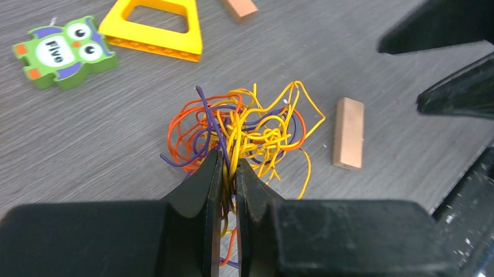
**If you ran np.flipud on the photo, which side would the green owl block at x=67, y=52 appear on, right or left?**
Left

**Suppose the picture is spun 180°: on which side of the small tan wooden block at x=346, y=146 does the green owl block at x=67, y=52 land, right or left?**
Right

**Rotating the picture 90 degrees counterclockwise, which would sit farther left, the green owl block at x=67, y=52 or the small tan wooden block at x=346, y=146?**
The green owl block

